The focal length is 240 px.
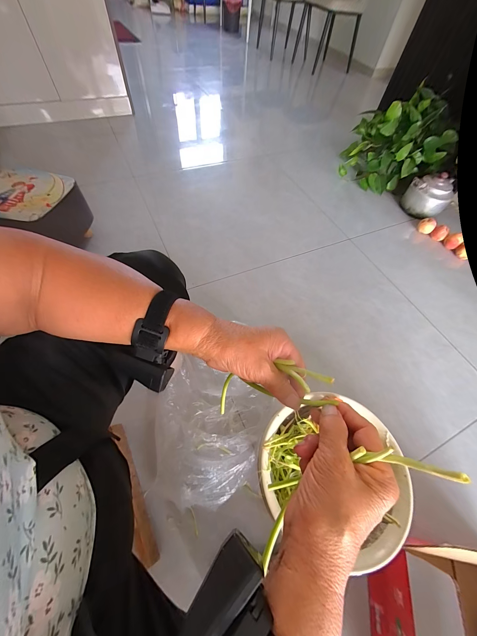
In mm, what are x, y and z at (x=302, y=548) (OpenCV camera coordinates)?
(44, 158, 167)

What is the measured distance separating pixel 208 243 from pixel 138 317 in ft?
2.85

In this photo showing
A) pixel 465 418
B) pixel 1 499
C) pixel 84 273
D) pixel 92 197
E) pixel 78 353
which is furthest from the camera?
pixel 92 197

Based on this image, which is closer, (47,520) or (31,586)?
(31,586)

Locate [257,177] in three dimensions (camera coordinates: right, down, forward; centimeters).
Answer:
(10.0, -74.6, 128.8)

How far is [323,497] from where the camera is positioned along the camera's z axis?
176 millimetres

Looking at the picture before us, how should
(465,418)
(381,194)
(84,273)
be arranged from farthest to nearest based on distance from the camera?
(381,194)
(465,418)
(84,273)

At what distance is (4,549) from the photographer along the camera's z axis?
0.14 m

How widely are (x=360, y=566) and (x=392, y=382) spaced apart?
20.97 inches

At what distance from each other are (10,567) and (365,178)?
1703 millimetres

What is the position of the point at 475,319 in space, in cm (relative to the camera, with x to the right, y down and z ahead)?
(95.1, 0.6, 97.3)

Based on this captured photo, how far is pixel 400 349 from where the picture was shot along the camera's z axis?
2.754 feet

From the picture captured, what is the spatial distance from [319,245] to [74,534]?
1.16m

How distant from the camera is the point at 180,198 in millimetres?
1219

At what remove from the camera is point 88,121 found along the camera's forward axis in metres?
1.48

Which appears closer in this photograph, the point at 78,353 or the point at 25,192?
the point at 78,353

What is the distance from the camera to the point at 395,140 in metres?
1.21

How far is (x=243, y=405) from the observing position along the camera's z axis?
70.1 cm

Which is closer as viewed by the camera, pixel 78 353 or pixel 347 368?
pixel 78 353

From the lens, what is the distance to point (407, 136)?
118.1 cm

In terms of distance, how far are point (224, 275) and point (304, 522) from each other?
845 mm

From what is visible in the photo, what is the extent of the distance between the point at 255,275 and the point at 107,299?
757mm

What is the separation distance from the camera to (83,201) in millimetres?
868
